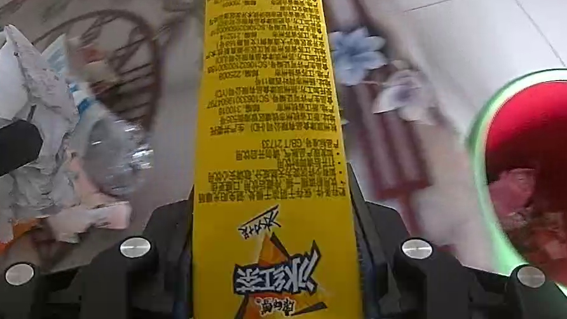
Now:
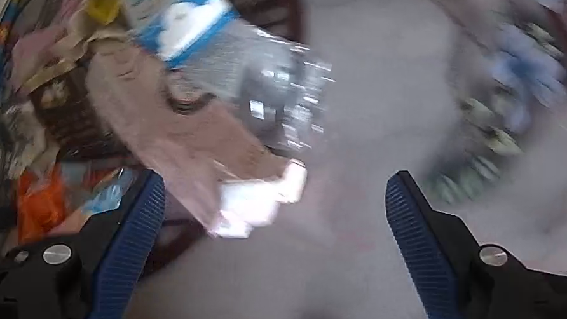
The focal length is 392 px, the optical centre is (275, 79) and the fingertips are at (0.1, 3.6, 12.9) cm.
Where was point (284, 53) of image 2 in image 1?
[113, 127]
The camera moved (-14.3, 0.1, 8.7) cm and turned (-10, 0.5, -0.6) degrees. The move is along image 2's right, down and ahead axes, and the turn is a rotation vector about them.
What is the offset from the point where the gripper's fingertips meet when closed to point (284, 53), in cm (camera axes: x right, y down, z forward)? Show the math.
Match in image 1: (113, 127)
Lens distortion: too large to triangulate
Depth by eye ≈ 21.6 cm
Right of the camera = (x - centre x) · depth / focal length = (284 - 275) · 21.6 / 392 = 0.5 cm
Down from the camera = (y - centre y) · depth / focal length = (53 - 79) · 21.6 / 392 = -1.4 cm
Offset = (right, down, depth) - fingertips = (0.5, -1.4, 21.6) - (0.1, 3.6, 12.9) = (0.4, -5.0, 8.7) cm
Between the fingers? no
